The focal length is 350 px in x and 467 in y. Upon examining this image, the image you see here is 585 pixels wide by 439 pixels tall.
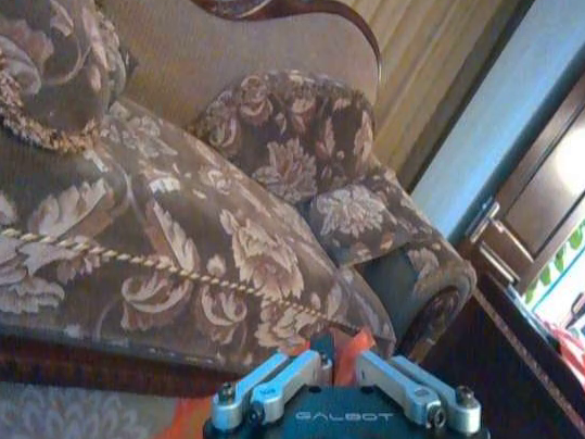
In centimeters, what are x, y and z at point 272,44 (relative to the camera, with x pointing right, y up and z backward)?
(-8.4, 58.1, -158.0)

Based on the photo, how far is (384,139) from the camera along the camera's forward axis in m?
3.00

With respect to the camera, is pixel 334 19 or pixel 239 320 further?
pixel 334 19

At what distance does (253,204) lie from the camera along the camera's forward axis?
1.18 m

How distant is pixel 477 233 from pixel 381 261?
116.3 cm

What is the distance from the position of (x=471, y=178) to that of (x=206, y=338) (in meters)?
2.21

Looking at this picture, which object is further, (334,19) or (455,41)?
(455,41)

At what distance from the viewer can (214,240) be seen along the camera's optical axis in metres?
0.84

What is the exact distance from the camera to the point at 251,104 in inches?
53.84

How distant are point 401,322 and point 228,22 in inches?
45.70

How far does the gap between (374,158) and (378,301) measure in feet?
2.35

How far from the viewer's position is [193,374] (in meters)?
1.00

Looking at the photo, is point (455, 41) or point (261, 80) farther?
point (455, 41)

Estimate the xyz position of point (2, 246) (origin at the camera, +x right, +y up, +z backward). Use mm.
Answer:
(-461, -32, -591)

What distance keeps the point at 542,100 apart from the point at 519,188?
424 mm

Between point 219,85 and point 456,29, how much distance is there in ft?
6.99

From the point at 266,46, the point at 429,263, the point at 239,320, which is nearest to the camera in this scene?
the point at 239,320

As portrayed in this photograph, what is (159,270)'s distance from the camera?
0.73 m

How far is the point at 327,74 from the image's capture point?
168.6 centimetres

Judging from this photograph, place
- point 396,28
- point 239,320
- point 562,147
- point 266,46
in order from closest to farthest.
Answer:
point 239,320 < point 266,46 < point 562,147 < point 396,28

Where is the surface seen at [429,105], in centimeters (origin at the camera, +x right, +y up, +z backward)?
(117.5, 73.0, -297.0)

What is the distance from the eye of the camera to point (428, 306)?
135.5 centimetres

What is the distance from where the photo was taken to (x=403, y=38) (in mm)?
2571
